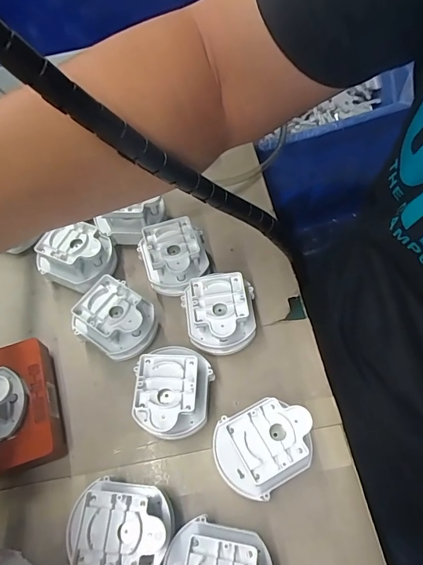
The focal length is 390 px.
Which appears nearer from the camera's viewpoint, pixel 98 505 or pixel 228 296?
pixel 98 505

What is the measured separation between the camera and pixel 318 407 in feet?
1.026

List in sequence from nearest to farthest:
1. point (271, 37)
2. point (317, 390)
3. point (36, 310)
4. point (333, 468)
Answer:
point (271, 37), point (333, 468), point (317, 390), point (36, 310)

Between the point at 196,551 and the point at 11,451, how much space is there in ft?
0.508

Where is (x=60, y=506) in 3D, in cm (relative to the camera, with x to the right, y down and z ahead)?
(-11.5, 17.2, 28.5)

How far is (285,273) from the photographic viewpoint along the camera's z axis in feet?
1.223

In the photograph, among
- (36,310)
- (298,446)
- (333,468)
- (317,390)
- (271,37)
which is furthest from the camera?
(36,310)

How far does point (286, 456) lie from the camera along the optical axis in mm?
251

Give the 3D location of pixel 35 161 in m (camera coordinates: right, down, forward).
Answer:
(-0.085, -0.058, 0.192)

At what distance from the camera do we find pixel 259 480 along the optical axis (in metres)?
0.247

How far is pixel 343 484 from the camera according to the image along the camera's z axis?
11.15 inches

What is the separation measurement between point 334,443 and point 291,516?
0.210 ft

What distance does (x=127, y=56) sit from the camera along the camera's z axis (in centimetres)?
23.8

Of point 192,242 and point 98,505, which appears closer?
point 98,505

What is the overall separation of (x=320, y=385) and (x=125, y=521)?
0.182m

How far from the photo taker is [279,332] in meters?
0.349

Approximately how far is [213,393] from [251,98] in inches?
8.71

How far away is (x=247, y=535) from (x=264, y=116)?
283mm

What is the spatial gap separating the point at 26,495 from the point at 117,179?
9.81 inches

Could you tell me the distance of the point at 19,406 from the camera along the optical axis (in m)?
0.296

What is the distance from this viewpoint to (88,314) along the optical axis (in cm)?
31.8

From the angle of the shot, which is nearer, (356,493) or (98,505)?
(98,505)

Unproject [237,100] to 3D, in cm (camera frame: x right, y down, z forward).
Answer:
(1.7, -11.7, 26.3)
